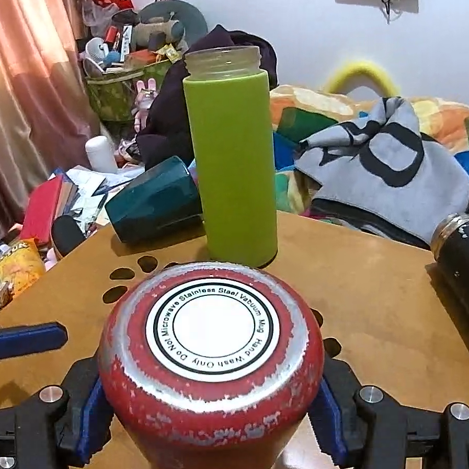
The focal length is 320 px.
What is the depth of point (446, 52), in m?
0.984
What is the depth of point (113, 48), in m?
1.618
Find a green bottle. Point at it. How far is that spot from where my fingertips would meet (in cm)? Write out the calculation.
Where the fingertips would meet: at (209, 340), depth: about 12.9 cm
Green bottle: at (227, 84), depth: about 18.5 cm
Ahead = object depth - fingertip depth = 18.5 - 12.9 = 5.6 cm
Right of the fingertips: about 1.2 cm
Down from the fingertips: about -14.2 cm
Total distance = sqrt(ahead^2 + right^2 + down^2) = sqrt(5.6^2 + 1.2^2 + (-14.2)^2) = 15.3 cm
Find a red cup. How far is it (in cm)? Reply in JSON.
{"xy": [213, 356], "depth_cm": 7.4}
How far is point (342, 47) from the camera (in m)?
1.290
